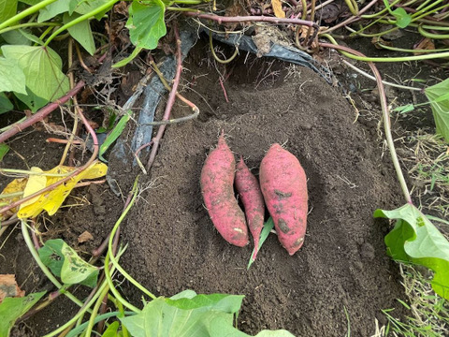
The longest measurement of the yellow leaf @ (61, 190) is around 0.155 m.
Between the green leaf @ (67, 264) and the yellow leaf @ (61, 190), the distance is 0.140 m.
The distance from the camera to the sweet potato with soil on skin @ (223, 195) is 0.803 m.
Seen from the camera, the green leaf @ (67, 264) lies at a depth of 0.706 m.
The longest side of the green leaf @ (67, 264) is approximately 0.092 m.
